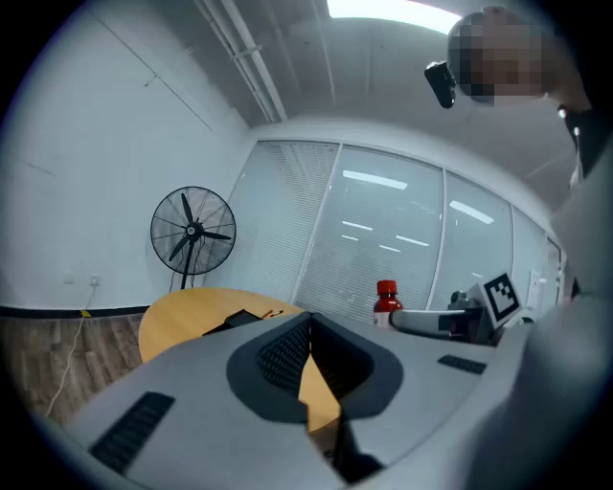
Prompt: Can you tell me whether point [282, 271] or point [251, 327] is closer to the camera?
Response: point [251, 327]

Prompt: Let me know the depth of point [209, 174]. (in m) Digits only.
Response: 1.34

Prompt: How much distance separates the camera from point [192, 325]? (in m) Digits only.
Response: 0.42

